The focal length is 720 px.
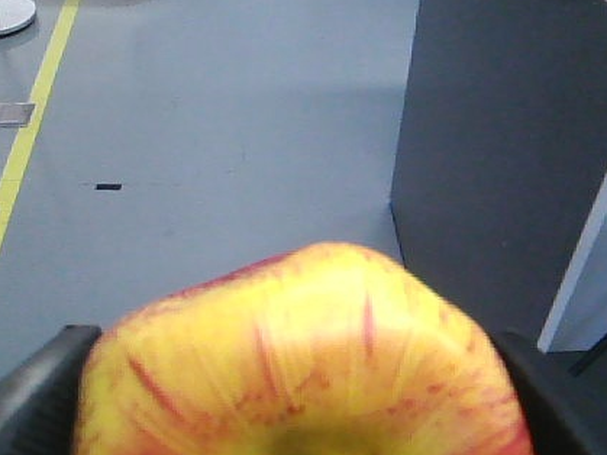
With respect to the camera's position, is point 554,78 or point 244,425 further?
point 554,78

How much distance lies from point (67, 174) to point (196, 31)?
792 mm

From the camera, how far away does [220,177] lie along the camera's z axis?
186.8cm

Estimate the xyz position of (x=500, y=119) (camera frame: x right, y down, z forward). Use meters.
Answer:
(0.277, -0.152, 1.006)

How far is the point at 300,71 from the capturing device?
7.324 ft

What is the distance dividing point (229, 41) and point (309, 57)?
28.1 centimetres

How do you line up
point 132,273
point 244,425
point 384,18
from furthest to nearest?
point 384,18
point 132,273
point 244,425

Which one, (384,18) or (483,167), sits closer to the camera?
(483,167)

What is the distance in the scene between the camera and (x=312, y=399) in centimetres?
8.9

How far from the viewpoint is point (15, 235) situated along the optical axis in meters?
1.710

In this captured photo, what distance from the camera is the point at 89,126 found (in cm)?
201.5

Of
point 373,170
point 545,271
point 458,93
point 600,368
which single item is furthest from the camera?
point 373,170

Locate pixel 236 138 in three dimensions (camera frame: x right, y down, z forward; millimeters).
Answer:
(-187, -250, 1987)

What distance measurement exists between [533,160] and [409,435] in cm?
86.9

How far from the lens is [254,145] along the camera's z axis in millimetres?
1967

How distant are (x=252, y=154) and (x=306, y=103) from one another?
0.928 ft

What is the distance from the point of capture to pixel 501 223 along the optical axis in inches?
40.38

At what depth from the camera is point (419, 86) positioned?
1453mm

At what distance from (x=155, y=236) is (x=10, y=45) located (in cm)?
105.5

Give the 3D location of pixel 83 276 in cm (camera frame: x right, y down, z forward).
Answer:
(-49.9, 11.0, 162.2)

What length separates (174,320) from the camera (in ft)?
0.308

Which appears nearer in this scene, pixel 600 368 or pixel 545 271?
pixel 545 271

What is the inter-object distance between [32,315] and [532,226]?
108.9cm
